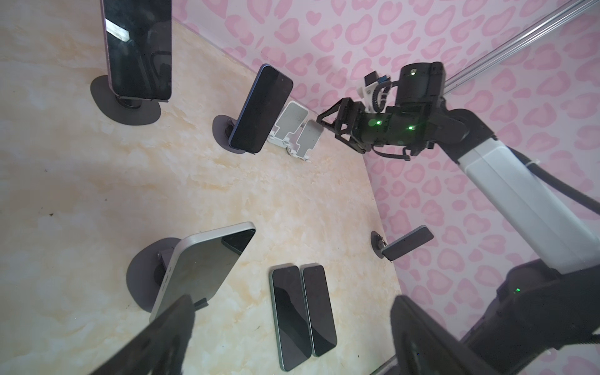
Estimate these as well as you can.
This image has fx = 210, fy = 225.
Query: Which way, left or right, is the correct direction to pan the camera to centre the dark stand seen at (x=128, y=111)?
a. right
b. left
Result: b
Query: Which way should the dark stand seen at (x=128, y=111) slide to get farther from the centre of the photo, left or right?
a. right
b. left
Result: b
